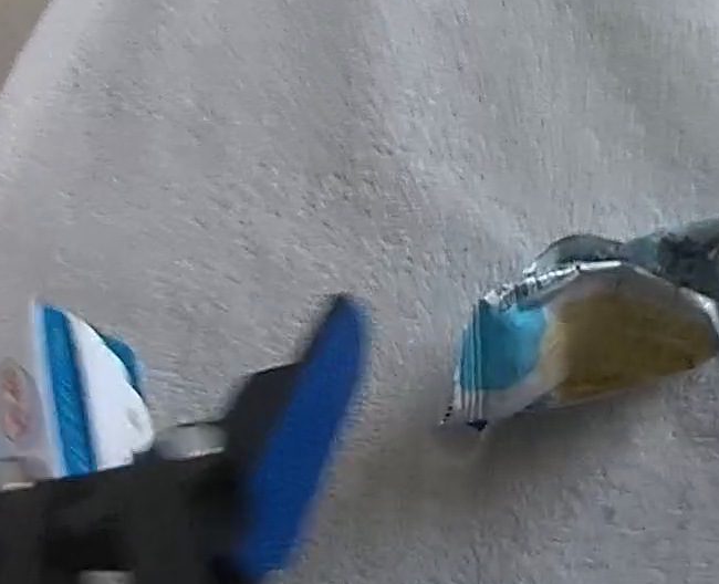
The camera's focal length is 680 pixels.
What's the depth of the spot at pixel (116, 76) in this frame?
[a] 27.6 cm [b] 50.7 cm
a
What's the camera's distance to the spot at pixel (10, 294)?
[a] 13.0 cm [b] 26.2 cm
b
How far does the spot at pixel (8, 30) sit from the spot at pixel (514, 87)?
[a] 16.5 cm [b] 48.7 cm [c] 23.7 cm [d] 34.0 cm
b
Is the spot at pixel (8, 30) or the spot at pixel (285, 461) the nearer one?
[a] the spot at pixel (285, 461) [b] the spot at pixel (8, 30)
a
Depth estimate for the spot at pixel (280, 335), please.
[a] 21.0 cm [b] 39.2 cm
a
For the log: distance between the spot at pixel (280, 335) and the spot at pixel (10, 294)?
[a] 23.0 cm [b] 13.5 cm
b
